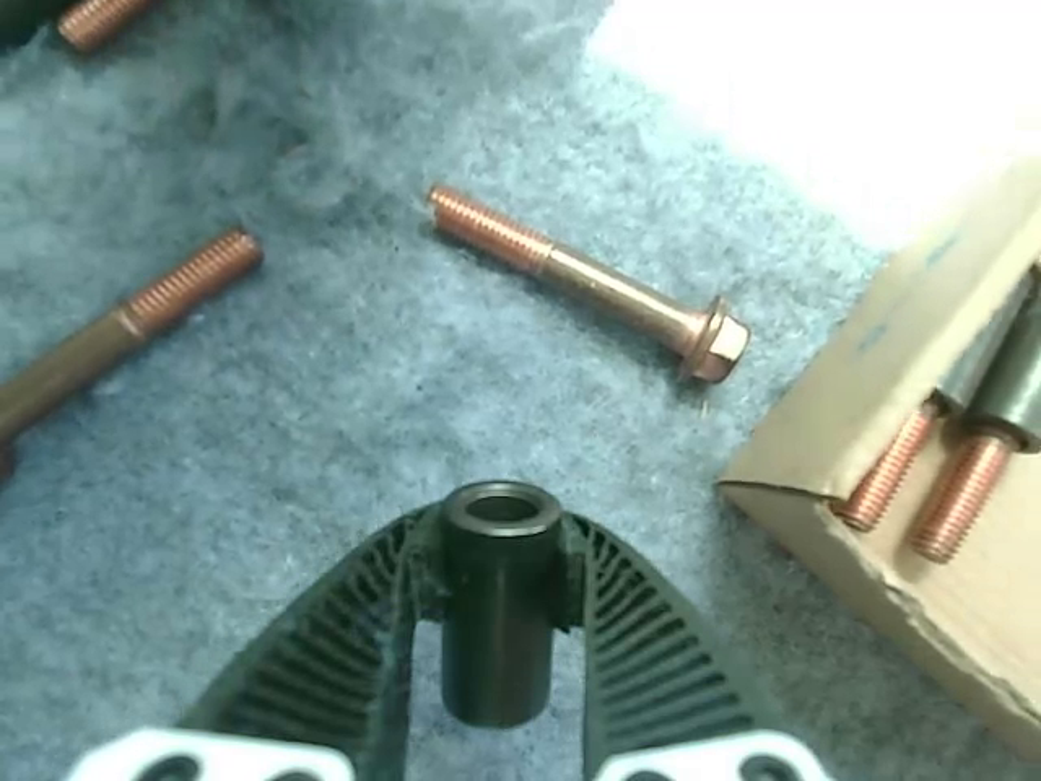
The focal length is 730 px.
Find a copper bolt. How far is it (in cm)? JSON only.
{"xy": [709, 340], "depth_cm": 15.2}
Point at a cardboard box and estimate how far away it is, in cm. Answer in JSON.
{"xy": [940, 633], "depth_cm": 11.7}
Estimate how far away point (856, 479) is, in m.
0.11
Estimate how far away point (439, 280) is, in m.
0.16
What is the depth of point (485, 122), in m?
0.17
